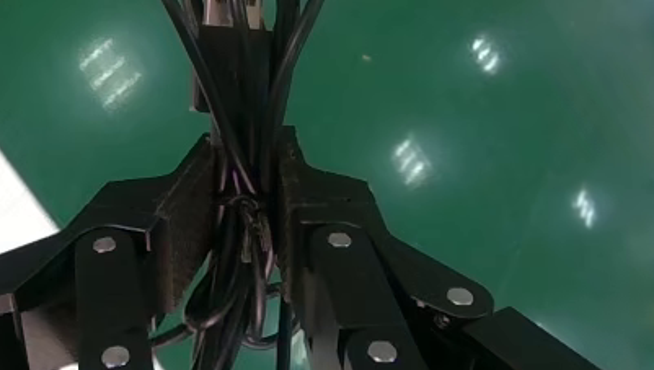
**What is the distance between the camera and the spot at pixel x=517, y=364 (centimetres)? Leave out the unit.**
9.4

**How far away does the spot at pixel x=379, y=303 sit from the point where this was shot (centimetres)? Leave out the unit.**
9.9

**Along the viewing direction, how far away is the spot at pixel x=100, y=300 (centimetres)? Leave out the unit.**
9.4

